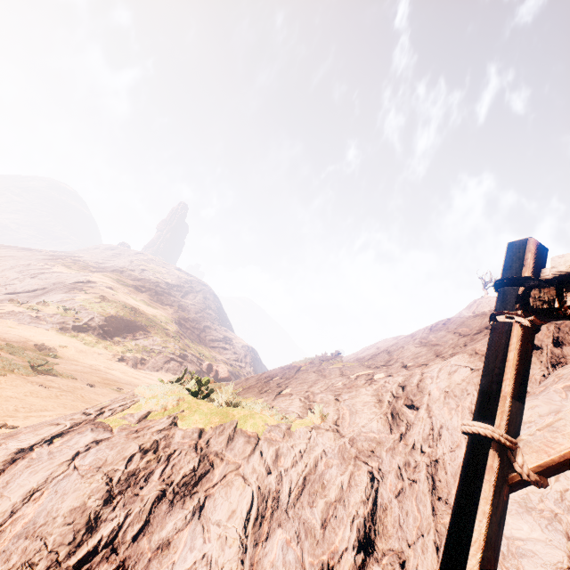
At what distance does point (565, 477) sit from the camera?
294 centimetres

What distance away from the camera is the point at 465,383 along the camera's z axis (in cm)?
543

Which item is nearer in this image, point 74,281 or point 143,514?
point 143,514

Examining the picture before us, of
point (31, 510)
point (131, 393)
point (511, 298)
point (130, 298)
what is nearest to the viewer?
point (511, 298)

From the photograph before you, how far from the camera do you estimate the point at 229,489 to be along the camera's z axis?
12.1 feet

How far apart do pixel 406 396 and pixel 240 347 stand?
206 ft

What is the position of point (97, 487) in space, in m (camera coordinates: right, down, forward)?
(-2.16, 2.34, 3.29)

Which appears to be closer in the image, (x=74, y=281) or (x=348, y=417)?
(x=348, y=417)

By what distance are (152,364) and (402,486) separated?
107 feet

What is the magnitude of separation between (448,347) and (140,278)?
65.3m

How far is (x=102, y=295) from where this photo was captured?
37.4 m

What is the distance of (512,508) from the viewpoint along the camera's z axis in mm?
2971

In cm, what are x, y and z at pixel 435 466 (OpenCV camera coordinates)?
(234, 281, 442)

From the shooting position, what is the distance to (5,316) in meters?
24.3

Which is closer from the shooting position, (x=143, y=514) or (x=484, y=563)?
(x=484, y=563)

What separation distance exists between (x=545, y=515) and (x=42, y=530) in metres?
4.96

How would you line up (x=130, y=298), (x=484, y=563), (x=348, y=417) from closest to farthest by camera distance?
1. (x=484, y=563)
2. (x=348, y=417)
3. (x=130, y=298)

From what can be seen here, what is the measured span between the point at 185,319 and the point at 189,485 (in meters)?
59.0

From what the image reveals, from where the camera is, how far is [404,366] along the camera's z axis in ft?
25.5

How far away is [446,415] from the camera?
504 cm

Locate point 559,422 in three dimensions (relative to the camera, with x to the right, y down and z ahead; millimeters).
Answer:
(1763, 883, 1829)

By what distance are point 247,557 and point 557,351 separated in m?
5.72

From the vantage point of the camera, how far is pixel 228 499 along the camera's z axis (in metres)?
3.57
